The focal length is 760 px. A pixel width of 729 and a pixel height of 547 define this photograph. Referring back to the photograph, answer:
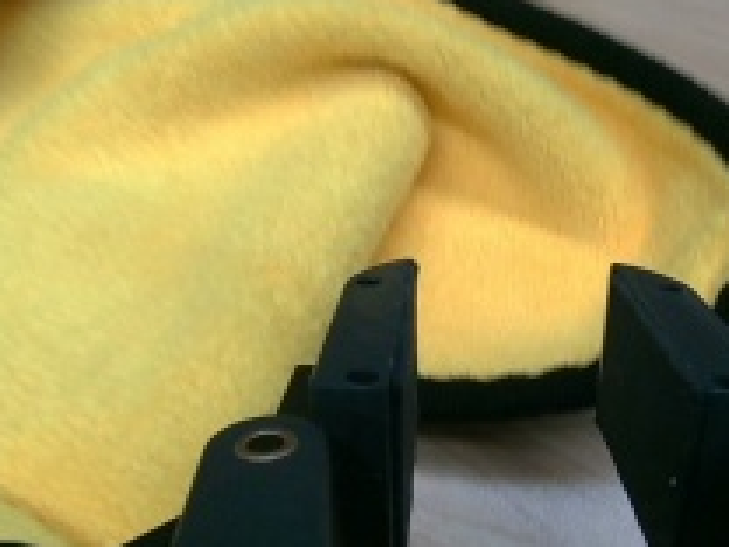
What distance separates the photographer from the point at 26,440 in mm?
133

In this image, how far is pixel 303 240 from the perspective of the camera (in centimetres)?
16.1

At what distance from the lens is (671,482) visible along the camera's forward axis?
2.94 inches

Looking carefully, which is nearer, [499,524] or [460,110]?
[499,524]

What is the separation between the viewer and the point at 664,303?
89mm

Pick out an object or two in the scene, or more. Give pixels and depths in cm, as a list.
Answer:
- yellow cloth [145,212]: 17.4 cm

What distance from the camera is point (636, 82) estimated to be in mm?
175

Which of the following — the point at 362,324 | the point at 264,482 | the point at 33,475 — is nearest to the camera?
the point at 264,482

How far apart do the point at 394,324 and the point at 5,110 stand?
0.493 feet

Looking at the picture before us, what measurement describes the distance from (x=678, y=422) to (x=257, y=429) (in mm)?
42

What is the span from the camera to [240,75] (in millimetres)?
182

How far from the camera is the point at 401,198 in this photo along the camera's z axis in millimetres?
174

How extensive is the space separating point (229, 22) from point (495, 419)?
0.109 meters

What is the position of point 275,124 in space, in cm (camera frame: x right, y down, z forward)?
(-2.0, -3.4, 18.1)

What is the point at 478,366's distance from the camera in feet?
0.492

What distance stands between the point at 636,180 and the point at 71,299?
0.125 m

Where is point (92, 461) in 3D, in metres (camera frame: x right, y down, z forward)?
(-0.044, 0.031, 0.130)

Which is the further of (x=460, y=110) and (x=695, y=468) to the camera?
(x=460, y=110)
